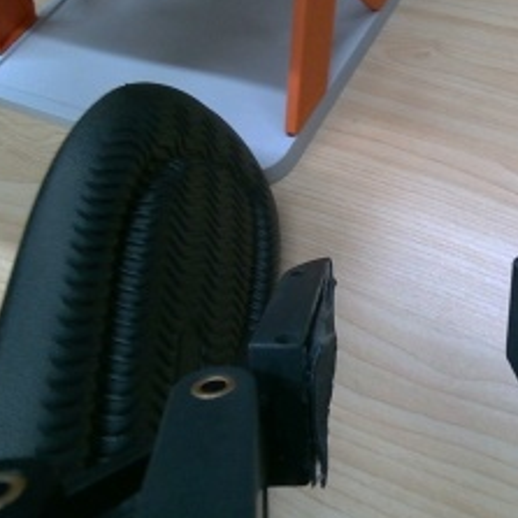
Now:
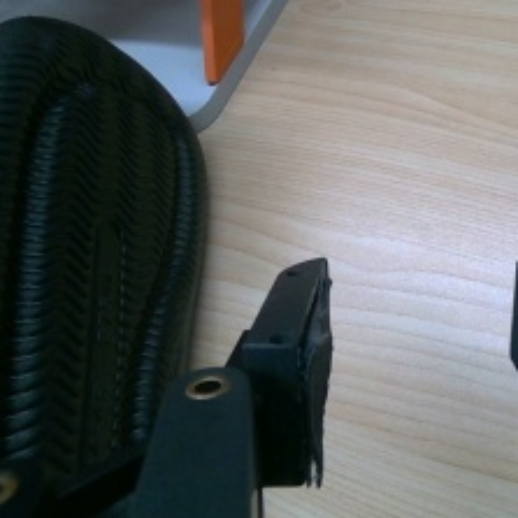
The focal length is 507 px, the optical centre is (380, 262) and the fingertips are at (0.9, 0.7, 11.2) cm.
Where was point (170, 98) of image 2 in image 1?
[251, 158]
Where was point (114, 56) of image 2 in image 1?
[203, 122]
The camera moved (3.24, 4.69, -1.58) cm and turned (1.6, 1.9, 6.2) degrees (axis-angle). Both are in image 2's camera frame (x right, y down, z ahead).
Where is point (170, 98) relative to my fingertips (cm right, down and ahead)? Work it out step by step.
In image 1: (251, 158)
Lens distortion: small
With the camera's turn undone = (251, 158) rotated by (-1.6, -1.9, -6.2) degrees = (224, 187)
Disparity in y = 187 - 98 = 89 px
Pixels from centre = 187 - 262 = -75 px
Depth = (focal length * move down - pixels from centre * move ahead) / disparity = (507 * 4.69 - (-75) * (-1.58)) / 89 = (2377.83 - 118.5) / 89 = 2259.33 / 89 = 25.4 cm
Right of the camera = (x - centre x) * depth / focal length = (170 - 380) * 25.4 / 507 = -10.5 cm
Down from the camera = (y - centre y) * depth / focal length = (98 - 262) * 25.4 / 507 = -8.2 cm
Offset = (right, down, depth) - fingertips = (-10.5, -8.2, 25.4) - (0.9, 0.7, 11.2) = (-11.4, -8.9, 14.2) cm
Between the fingers? no
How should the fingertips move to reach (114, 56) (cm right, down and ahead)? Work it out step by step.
In image 1: (203, 122)
Lens distortion: small
With the camera's turn undone = (203, 122) rotated by (-1.6, -1.9, -6.2) degrees = (172, 156)
Disparity in y = 156 - 56 = 100 px
Pixels from centre = 156 - 262 = -106 px
Depth = (focal length * move down - pixels from centre * move ahead) / disparity = (507 * 4.69 - (-106) * (-1.58)) / 100 = (2377.83 - 167.48) / 100 = 2210.35 / 100 = 22.1 cm
Right of the camera = (x - centre x) * depth / focal length = (114 - 380) * 22.1 / 507 = -11.6 cm
Down from the camera = (y - centre y) * depth / focal length = (56 - 262) * 22.1 / 507 = -9.0 cm
Offset = (right, down, depth) - fingertips = (-11.6, -9.0, 22.1) - (0.9, 0.7, 11.2) = (-12.5, -9.7, 10.9) cm
Between the fingers? no
